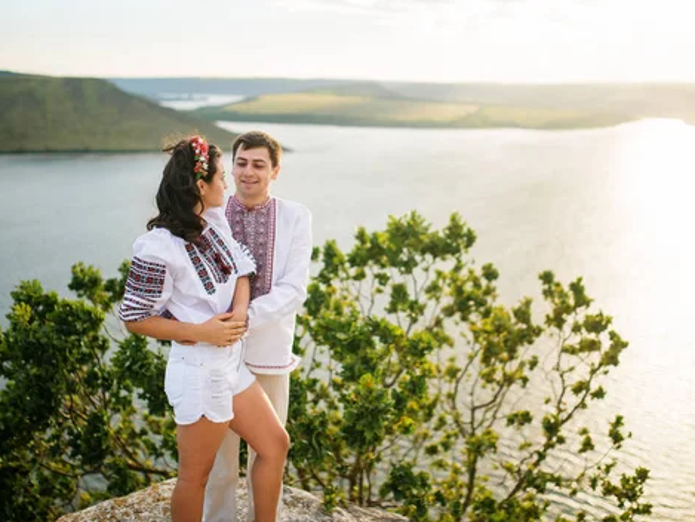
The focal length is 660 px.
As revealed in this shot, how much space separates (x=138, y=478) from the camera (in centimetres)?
777

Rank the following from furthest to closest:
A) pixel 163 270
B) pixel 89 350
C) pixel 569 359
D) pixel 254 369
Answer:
1. pixel 569 359
2. pixel 89 350
3. pixel 254 369
4. pixel 163 270

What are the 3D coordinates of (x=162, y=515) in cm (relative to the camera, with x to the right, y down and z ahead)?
(-137, 188, 493)

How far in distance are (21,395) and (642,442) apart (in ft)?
48.2

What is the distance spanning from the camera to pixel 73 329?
6724 millimetres

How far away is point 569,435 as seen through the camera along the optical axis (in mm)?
16513

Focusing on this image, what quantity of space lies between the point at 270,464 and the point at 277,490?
0.27m

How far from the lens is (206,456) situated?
372cm

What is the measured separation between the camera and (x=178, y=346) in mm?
3606

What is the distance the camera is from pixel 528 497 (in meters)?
8.42

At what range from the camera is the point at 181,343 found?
358 cm

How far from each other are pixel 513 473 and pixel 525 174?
60897 millimetres

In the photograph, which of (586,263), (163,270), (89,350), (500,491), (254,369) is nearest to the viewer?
(163,270)

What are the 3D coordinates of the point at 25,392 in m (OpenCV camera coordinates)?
(-3.28, 1.34, 6.82)

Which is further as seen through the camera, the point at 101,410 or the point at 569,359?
the point at 569,359

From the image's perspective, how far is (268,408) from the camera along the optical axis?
389 centimetres

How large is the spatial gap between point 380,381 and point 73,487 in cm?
493

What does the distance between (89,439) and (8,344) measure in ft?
4.22

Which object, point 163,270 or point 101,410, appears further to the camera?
point 101,410

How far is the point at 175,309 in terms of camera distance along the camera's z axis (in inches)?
142

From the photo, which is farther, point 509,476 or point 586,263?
point 586,263

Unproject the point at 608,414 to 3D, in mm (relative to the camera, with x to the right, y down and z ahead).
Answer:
(7116, 4182, 17797)

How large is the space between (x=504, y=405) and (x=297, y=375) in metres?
12.8
